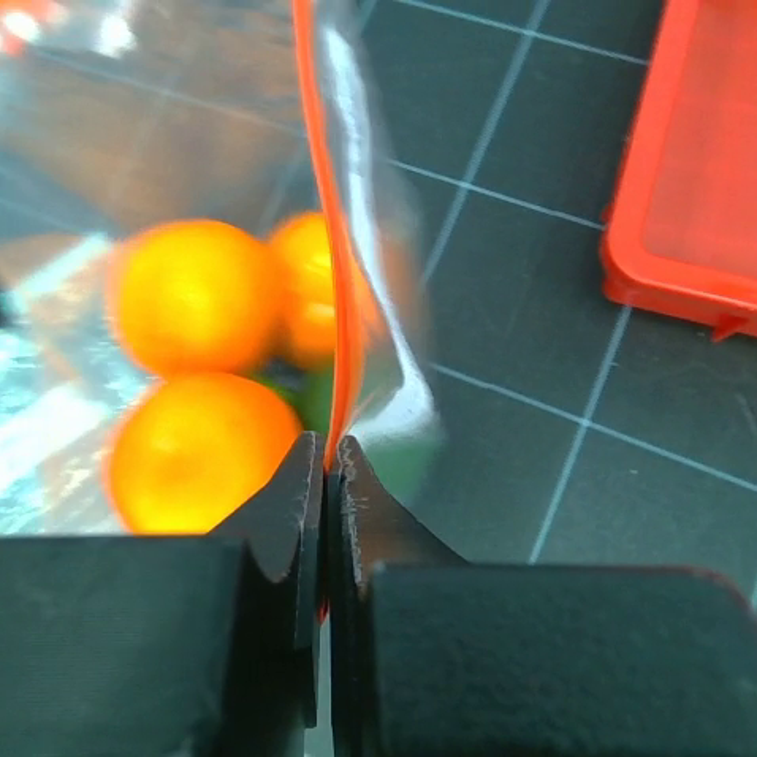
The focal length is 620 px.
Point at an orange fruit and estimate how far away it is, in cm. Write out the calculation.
Location: (206, 439)
Edge pixels: (125, 521), (261, 385)
Apparent span = sqrt((261 - 125)**2 + (521 - 385)**2) = 192 px
Actual span ~ 7.0 cm
Depth = focal length * actual span / apparent span = 620 * 7.0 / 192 = 22.6 cm
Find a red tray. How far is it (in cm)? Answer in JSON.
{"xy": [724, 233], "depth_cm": 33.1}
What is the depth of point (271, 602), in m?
0.043
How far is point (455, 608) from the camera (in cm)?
3.2
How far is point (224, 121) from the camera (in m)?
0.395
